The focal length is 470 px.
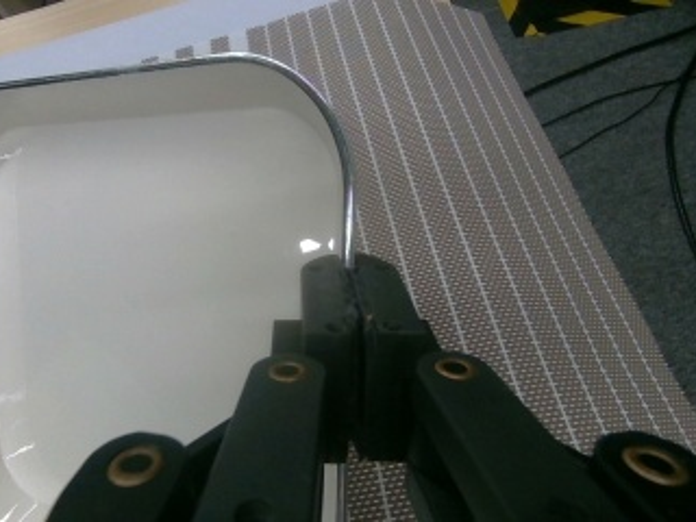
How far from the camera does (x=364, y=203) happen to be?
0.207 metres

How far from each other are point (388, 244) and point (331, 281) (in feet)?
0.332

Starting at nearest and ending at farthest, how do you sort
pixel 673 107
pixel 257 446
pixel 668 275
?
pixel 257 446
pixel 668 275
pixel 673 107

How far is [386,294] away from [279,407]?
0.035 m

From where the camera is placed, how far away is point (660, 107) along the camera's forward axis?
1.039 metres

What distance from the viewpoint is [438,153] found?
21.8 centimetres

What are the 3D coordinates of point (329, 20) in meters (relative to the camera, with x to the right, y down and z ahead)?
(-0.011, -0.138, 0.270)

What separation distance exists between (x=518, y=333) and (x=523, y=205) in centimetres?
6.5

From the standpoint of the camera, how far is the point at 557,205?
22.4 cm

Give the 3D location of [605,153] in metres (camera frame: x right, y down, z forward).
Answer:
(0.517, -0.218, 1.005)

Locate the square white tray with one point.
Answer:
[135,270]

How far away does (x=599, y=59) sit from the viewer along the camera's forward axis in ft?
3.696

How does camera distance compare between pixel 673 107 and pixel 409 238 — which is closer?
pixel 409 238

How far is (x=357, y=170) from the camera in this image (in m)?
0.217

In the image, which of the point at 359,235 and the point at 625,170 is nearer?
the point at 359,235

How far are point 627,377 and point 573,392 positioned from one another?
0.096ft

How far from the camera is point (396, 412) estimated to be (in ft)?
0.257

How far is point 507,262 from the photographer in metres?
0.194
